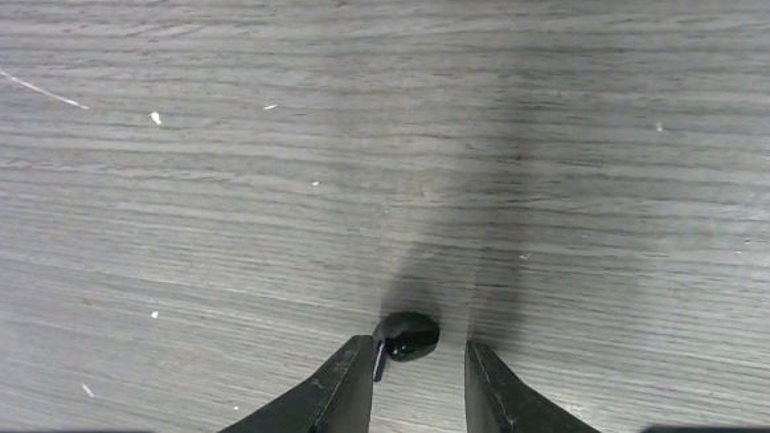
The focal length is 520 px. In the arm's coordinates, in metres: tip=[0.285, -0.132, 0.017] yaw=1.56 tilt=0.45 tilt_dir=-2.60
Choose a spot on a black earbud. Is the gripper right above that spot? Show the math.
Black earbud: pixel (404, 334)
Spot straight below the gripper: (415, 348)
Offset right in the picture ≈ -0.003 m
Offset up in the picture ≈ 0.005 m
Picture right, in the arm's axes = (cos(yaw), sin(yaw)) = (cos(1.56), sin(1.56)) = (0.011, 1.000)
Picture up, in the arm's axes = (-sin(yaw), cos(yaw)) = (-1.000, 0.011)
Move = offset right * picture right + offset up * picture up = -0.003 * (0.011, 1.000) + 0.005 * (-1.000, 0.011) = (-0.005, -0.003) m
Target = tip + move = (0.285, -0.132) + (-0.005, -0.003) = (0.280, -0.135) m
Length of the move = sqrt((-0.005)^2 + (-0.003)^2) = 0.006 m
Lined up (within 0.02 m)? 0.006 < 0.02, so yes
